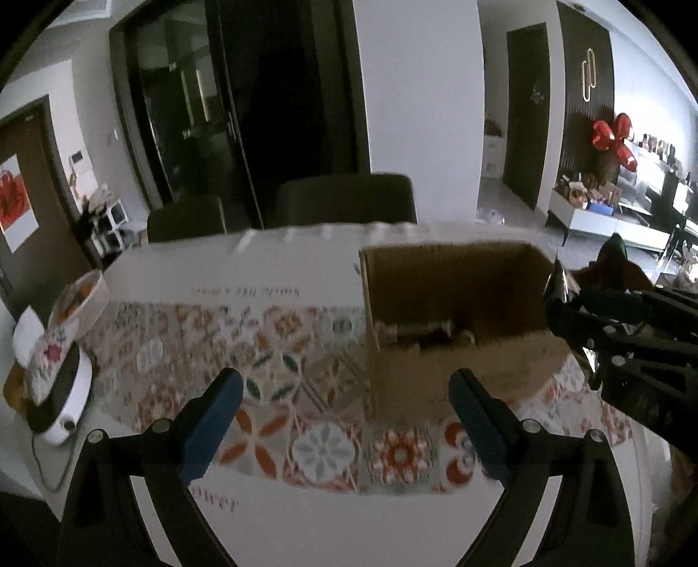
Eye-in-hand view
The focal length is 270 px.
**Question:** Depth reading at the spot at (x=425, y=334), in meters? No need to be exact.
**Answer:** 0.36 meters

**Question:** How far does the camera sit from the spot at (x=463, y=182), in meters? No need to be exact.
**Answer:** 1.24 meters

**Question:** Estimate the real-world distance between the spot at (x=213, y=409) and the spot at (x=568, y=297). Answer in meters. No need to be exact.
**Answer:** 0.19 meters

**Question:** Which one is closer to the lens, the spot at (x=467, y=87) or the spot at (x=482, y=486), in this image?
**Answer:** the spot at (x=482, y=486)

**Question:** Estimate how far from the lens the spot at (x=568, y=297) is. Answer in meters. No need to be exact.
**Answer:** 0.12 meters

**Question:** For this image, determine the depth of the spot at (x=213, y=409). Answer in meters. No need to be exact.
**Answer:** 0.08 meters

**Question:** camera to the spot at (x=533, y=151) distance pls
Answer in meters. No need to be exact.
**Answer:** 1.98 meters

